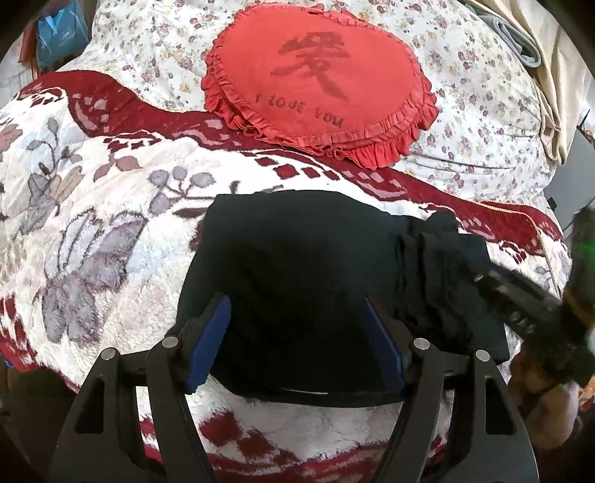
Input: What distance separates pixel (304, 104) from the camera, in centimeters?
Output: 28.9 centimeters
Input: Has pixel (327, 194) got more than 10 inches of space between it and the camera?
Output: no
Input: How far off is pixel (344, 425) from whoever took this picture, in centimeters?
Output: 13.7 centimeters
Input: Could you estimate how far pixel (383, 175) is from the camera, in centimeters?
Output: 35.1 centimeters
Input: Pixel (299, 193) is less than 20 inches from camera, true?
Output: yes
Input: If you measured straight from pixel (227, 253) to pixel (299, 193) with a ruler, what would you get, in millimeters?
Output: 79 millimeters
